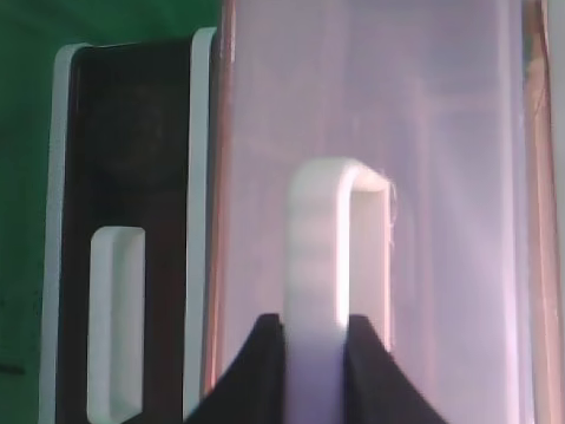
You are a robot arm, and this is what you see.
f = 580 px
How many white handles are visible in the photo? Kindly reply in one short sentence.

Two white handles are visible.

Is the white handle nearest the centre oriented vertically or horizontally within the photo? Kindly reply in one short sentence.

The handle is oriented vertically.

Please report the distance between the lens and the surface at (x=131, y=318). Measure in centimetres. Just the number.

31.7

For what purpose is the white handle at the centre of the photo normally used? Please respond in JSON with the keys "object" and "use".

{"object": "white handle", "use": "gripping in order to pull or move the part to which it is attached"}

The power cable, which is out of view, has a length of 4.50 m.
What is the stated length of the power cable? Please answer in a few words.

4.50 m

